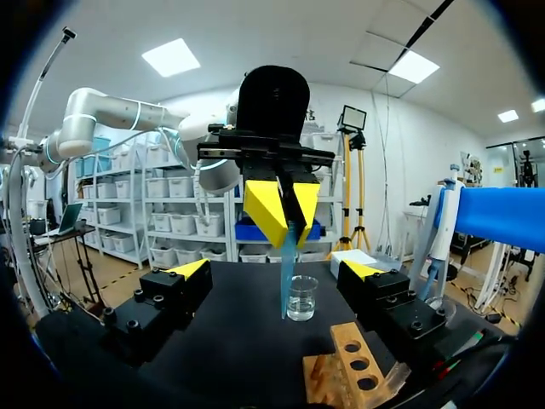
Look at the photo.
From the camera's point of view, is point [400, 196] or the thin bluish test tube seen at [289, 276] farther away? Point [400, 196]
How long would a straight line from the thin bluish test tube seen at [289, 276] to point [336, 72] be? 2.66 meters
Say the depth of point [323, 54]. 1.57 meters
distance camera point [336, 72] 1.90 meters
